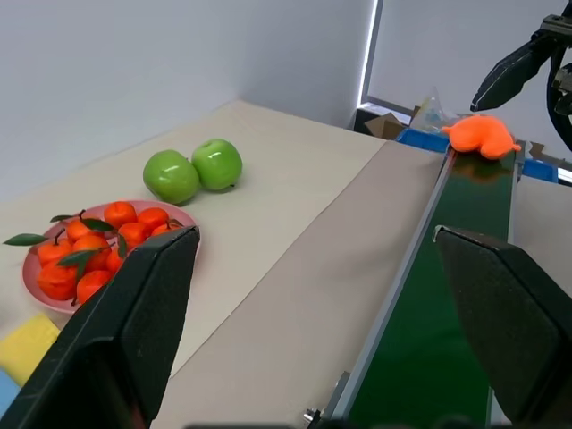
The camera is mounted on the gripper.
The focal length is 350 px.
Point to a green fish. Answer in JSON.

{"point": null}

Distance between the spot at pixel [250, 282] and the spot at pixel [48, 187] please
Measure in mm. A rough figure will do. Answer in JSON.

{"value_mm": 386}

Where in the image do you see an orange plush fish, and how far from the camera (in mm)? Answer in JSON.

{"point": [481, 136], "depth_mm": 522}

